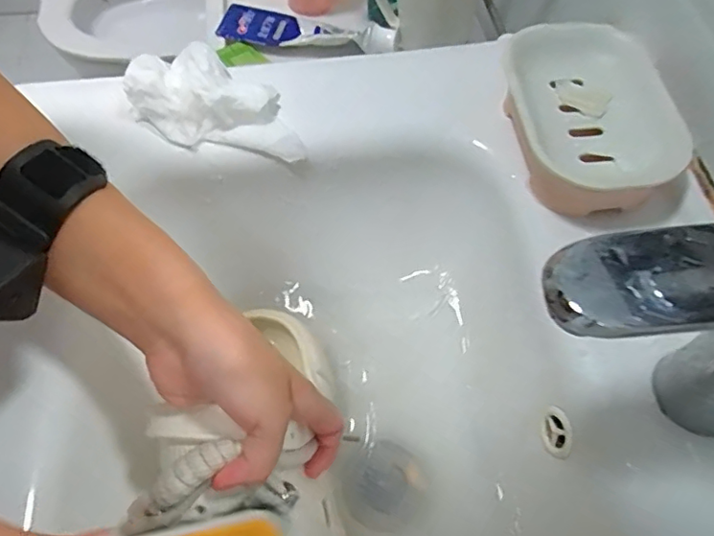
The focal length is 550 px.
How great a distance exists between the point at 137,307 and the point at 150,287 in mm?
13

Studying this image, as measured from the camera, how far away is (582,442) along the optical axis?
0.32 metres

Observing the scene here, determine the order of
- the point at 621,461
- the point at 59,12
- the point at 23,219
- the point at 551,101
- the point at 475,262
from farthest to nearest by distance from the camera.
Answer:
the point at 59,12, the point at 475,262, the point at 551,101, the point at 621,461, the point at 23,219

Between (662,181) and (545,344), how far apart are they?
12.4 centimetres

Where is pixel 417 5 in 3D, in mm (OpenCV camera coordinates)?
(61, -265, 565)

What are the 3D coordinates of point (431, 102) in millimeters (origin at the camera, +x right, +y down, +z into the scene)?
(55, -123, 413)

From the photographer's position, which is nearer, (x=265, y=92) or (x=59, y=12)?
(x=265, y=92)

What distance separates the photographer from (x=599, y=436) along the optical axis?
322 millimetres

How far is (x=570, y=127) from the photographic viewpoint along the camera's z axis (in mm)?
380

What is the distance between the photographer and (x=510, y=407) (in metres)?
0.38

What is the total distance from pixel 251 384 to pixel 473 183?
243 mm

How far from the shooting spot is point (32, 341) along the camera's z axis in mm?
318

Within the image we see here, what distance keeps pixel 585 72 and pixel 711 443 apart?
24.8cm

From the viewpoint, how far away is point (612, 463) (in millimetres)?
308

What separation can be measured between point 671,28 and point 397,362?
312 mm

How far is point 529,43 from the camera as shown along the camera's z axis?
15.83 inches

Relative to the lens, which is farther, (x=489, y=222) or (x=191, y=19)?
(x=191, y=19)

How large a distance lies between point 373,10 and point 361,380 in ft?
1.30

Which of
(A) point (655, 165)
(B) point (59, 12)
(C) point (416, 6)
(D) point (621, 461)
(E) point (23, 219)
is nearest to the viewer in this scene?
(E) point (23, 219)

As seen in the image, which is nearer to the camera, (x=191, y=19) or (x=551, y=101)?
(x=551, y=101)

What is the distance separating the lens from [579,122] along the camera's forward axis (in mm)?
379

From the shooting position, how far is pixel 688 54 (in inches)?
15.24

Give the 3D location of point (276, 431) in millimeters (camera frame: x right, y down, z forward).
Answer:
(-40, 80, 269)
